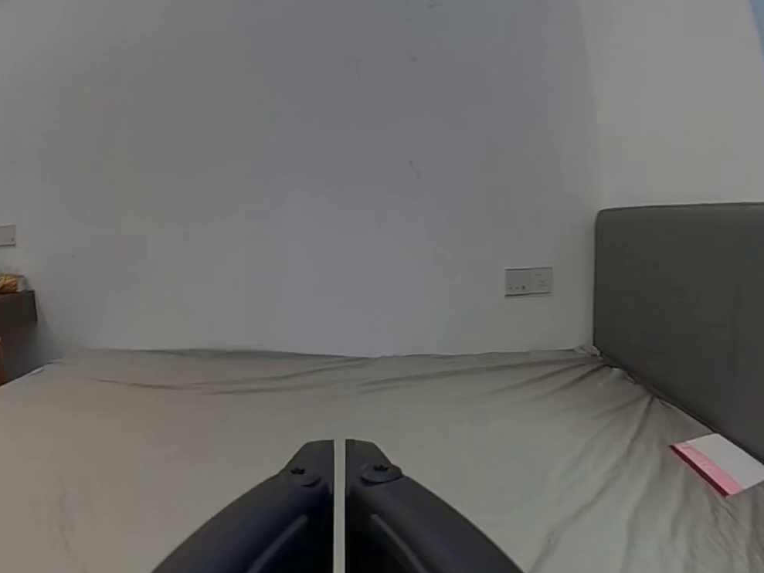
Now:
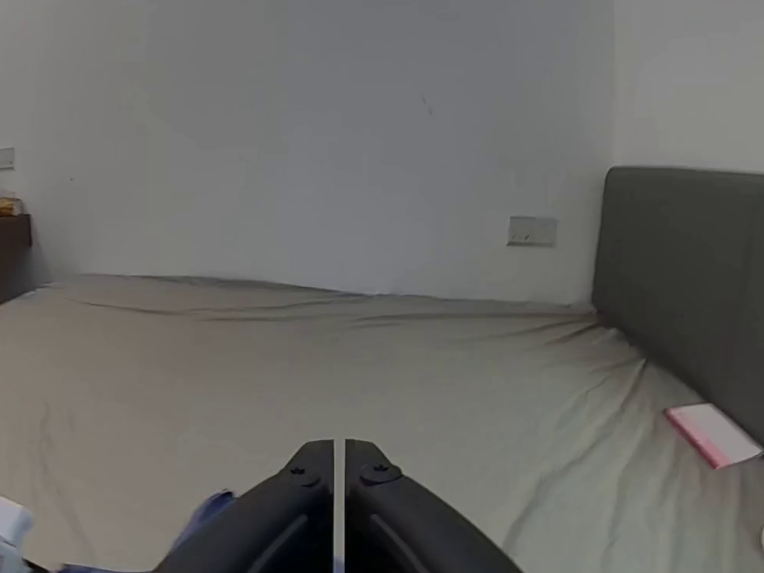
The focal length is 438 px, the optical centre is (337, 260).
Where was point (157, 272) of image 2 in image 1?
[163, 345]
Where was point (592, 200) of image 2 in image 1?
[584, 245]
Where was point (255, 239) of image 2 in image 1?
[257, 309]
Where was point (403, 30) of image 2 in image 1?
[388, 96]
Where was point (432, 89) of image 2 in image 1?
[419, 151]
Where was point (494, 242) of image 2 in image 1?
[491, 295]
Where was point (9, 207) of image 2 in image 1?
[13, 284]
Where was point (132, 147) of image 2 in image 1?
[132, 224]
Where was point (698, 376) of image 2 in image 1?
[703, 408]
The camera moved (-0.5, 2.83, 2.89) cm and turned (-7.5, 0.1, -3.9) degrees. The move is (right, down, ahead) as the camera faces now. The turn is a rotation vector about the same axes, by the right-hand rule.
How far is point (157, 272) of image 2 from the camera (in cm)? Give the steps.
In image 1: (163, 345)
Lens distortion: too large to triangulate
Depth by eye ≈ 156.8 cm
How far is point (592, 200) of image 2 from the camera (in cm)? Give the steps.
In image 1: (584, 245)
Lens distortion: too large to triangulate
Depth by eye ≈ 134.3 cm
